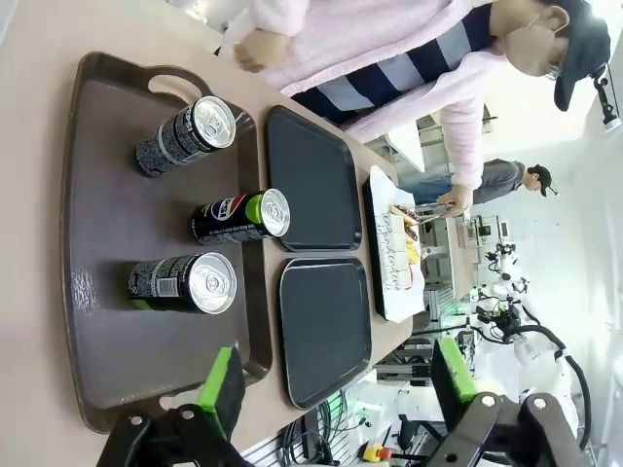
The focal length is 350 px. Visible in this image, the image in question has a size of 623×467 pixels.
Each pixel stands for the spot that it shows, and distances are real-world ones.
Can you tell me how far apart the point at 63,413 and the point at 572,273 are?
455.2 cm

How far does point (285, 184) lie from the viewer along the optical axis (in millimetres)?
594

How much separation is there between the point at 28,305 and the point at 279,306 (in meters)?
0.370

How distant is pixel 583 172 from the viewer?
3209 millimetres

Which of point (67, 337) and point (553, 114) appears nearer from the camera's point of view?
point (67, 337)

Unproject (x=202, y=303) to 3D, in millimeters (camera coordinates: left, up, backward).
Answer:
(94, -42, -273)

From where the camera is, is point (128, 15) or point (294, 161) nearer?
point (128, 15)

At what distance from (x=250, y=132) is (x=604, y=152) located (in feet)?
13.456

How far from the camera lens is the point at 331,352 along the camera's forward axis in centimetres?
67.7

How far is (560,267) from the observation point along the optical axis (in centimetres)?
351.4

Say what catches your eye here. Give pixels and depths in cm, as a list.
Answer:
- brown tray (108,204): 31.5 cm

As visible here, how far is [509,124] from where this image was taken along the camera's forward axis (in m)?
3.543

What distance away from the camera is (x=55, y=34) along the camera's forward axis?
24.3 centimetres

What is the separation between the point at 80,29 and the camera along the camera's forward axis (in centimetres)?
26.9

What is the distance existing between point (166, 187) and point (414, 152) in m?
1.437

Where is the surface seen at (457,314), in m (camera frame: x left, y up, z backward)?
(-1.101, -0.506, -2.617)

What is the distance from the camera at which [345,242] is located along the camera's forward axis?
30.33 inches

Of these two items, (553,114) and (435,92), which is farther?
(553,114)
